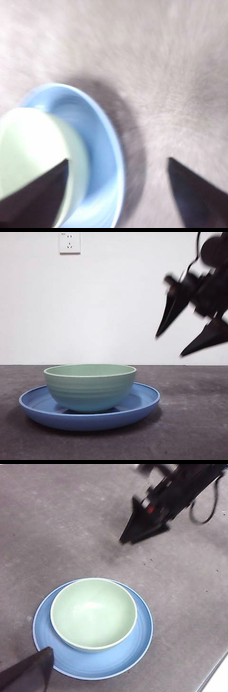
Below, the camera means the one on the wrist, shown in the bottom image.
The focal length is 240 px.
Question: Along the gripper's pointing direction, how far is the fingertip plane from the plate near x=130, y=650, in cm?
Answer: 25.2 cm

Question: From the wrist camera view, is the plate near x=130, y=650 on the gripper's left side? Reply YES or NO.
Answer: YES

